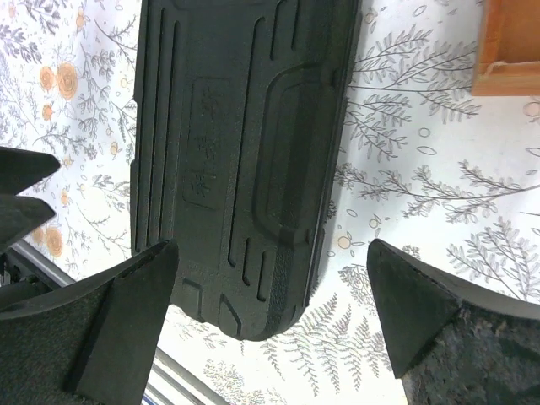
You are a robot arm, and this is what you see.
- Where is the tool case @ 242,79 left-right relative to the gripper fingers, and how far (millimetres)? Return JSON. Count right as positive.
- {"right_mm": -17}
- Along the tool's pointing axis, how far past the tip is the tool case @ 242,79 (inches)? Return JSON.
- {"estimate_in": 4}
